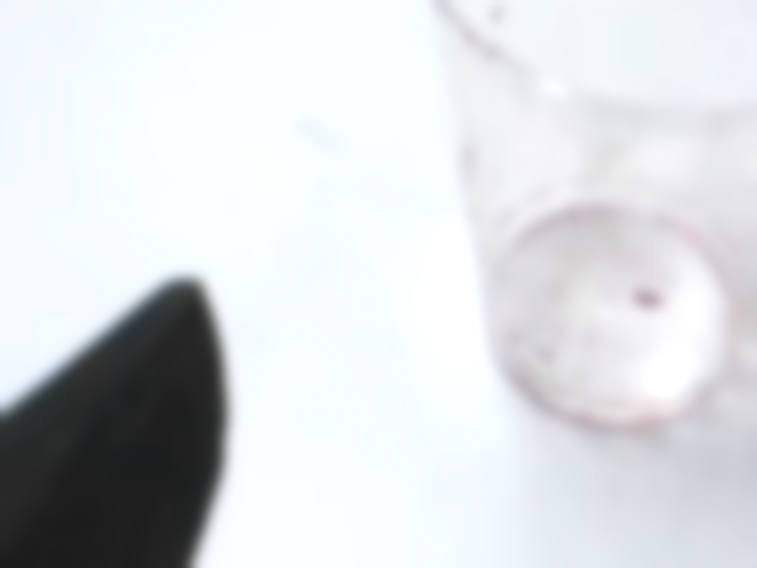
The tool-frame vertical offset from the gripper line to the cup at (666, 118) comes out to 2.2 cm up.
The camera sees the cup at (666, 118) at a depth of 13.1 cm.
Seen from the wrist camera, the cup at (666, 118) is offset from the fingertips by 1.9 cm to the right.
